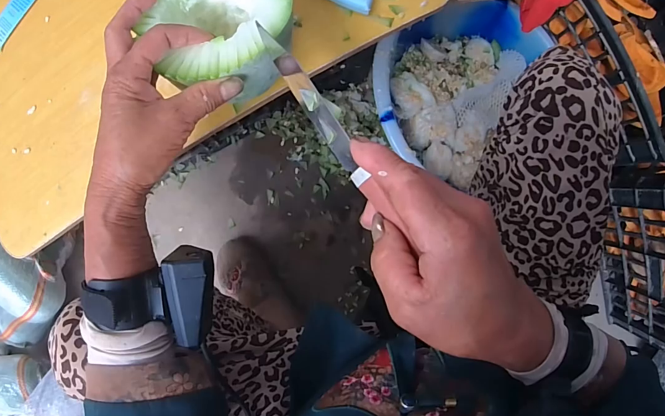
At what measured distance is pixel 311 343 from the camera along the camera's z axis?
36.5 cm

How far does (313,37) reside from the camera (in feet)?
1.135

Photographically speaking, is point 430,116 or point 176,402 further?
point 430,116

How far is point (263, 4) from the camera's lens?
0.241 meters

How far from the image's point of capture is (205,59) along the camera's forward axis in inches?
9.08

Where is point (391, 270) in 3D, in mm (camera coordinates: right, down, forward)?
(32, 32, 198)

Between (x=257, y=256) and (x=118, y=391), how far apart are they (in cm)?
40.9

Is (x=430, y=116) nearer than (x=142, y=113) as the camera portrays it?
No

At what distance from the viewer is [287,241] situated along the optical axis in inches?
25.38

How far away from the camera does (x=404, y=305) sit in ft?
0.622

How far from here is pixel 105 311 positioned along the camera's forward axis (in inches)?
7.96

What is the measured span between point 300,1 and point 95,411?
404mm

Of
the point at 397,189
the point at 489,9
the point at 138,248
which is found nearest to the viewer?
the point at 397,189

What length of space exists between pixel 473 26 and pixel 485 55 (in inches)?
2.34

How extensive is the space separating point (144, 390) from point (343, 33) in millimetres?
354

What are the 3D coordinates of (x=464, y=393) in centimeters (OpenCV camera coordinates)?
(9.6, 12.4, 22.9)

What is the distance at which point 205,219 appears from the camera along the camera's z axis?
63.7 cm

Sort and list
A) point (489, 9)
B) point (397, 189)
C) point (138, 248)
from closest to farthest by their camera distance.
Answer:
1. point (397, 189)
2. point (138, 248)
3. point (489, 9)

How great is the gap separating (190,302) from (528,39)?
0.651 m

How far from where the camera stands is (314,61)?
346mm

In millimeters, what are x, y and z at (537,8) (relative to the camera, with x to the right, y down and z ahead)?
(312, -278, 439)

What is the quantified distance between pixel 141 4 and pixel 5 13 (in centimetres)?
32.1
